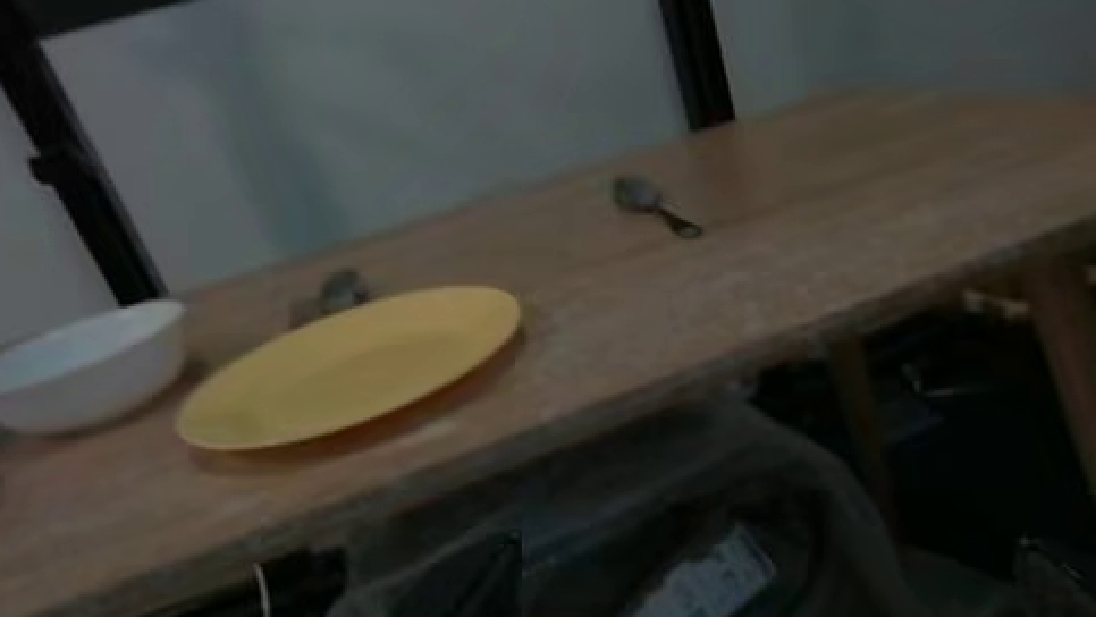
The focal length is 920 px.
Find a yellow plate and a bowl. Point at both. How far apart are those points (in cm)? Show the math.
Yellow plate: at (448, 327), depth ≈ 61.1 cm
Bowl: at (69, 379), depth ≈ 59.7 cm
Offset in the image plane ≈ 24.8 cm
Depth offset = 61.1 − 59.7 = 1.4 cm
Total distance = √(offset in the image plane² + depth offset²) = √(24.8² + 1.4²) = 24.8 cm
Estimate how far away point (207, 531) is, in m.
0.465
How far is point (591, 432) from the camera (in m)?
0.497
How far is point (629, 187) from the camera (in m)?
0.818
